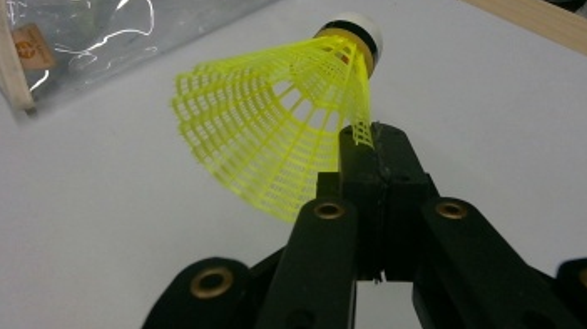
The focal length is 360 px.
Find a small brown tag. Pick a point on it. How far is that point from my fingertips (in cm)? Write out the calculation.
Where the fingertips would meet: at (367, 159), depth ≈ 11.2 cm
Small brown tag: at (32, 47), depth ≈ 24.8 cm
Ahead = object depth − fingertip depth = 24.8 − 11.2 = 13.6 cm
Right of the fingertips ≈ -21.9 cm
Down from the fingertips ≈ -6.7 cm
Distance = √(ahead² + right² + down²) = √(13.6² + (-21.9)² + (-6.7)²) = 26.6 cm
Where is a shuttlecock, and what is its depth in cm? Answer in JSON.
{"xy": [273, 124], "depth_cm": 15.0}
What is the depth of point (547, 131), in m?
0.24
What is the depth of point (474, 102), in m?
0.25
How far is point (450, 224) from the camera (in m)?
0.07
